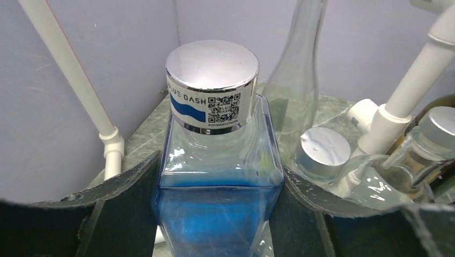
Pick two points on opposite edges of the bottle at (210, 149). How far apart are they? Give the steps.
Real size ≈ 5.5 cm
Opposite edges: (165, 145), (278, 156)
Apparent size = √((278 − 165)² + (156 − 145)²) = 114 px
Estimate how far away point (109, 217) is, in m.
0.072
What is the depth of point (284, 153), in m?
0.374
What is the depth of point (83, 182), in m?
0.415
